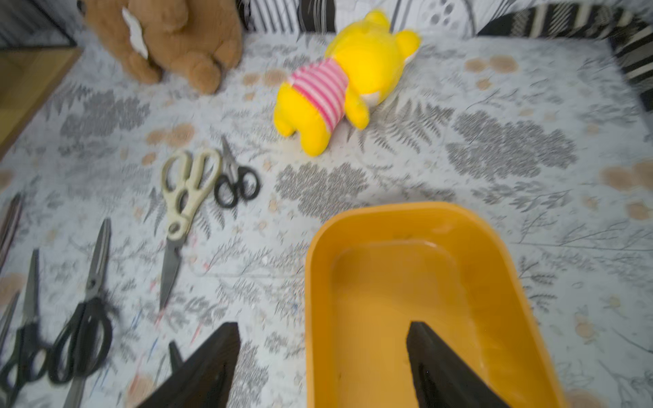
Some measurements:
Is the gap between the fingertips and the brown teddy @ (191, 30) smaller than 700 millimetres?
yes

